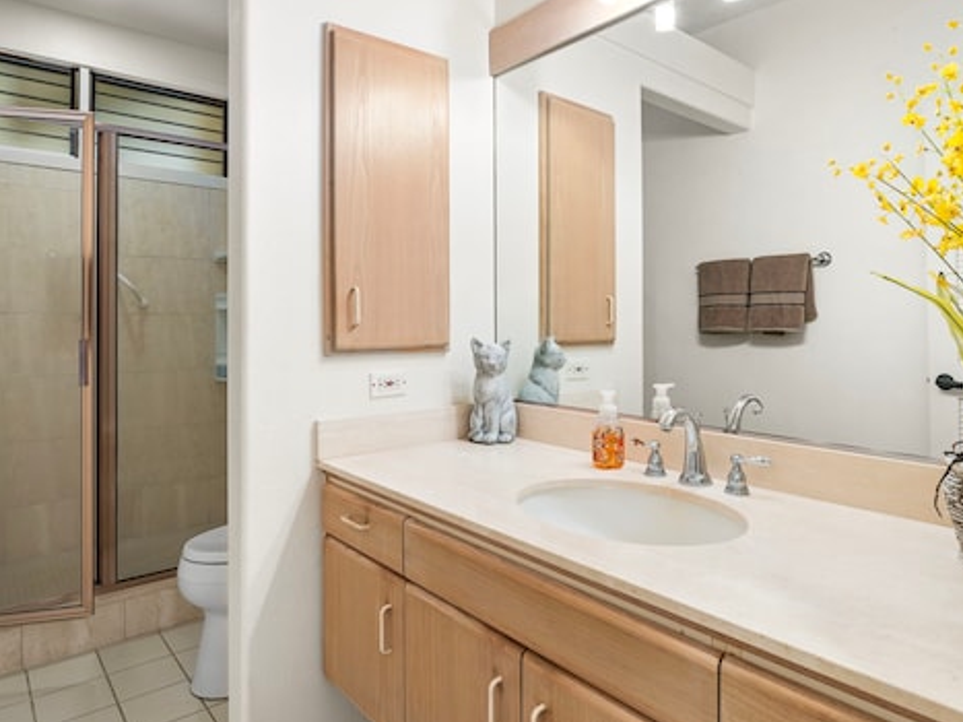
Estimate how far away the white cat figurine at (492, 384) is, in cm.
186.6
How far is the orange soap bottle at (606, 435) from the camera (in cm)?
158.9
